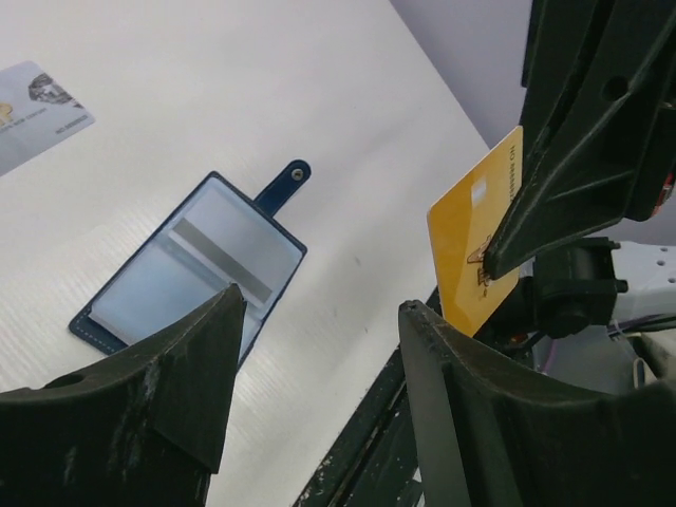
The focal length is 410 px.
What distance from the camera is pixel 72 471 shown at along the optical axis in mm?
57

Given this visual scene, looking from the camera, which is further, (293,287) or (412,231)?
(412,231)

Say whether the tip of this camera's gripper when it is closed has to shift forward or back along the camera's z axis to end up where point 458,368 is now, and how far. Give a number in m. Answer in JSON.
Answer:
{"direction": "back", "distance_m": 0.066}

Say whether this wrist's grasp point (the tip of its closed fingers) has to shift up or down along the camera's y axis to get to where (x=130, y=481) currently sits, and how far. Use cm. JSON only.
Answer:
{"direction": "down", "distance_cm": 2.0}

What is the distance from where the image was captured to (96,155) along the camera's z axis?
0.927 feet

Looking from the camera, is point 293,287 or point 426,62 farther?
point 426,62

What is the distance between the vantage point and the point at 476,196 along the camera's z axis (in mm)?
141

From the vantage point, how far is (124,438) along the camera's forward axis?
6.8 centimetres

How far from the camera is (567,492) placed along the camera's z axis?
0.05 meters

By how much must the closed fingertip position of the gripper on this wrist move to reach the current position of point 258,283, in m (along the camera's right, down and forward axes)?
(-0.057, 0.000, 0.168)

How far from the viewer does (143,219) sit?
28.8 cm

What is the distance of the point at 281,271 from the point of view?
1.102 feet

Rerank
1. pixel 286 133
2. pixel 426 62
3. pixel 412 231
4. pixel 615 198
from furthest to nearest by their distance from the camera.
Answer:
pixel 426 62 → pixel 412 231 → pixel 286 133 → pixel 615 198

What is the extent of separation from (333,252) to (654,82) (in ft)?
0.88

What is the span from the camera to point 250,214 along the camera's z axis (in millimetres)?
335

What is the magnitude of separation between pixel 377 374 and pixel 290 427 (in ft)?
0.32

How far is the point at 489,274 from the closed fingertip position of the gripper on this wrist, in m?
0.07

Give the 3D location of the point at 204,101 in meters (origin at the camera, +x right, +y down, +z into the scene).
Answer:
(-0.117, -0.135, 0.353)

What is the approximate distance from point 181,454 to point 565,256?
1.345 ft

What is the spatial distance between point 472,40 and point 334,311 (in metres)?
0.50

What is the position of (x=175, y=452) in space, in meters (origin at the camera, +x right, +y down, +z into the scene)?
(-0.036, 0.042, 0.090)

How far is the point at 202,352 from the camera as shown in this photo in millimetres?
106

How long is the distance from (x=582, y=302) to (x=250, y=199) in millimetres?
320

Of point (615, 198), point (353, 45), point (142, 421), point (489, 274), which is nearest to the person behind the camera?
point (142, 421)

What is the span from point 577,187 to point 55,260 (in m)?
0.28

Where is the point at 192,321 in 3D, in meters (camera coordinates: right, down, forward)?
(-0.041, 0.017, 0.113)

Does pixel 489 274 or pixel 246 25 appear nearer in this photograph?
pixel 489 274
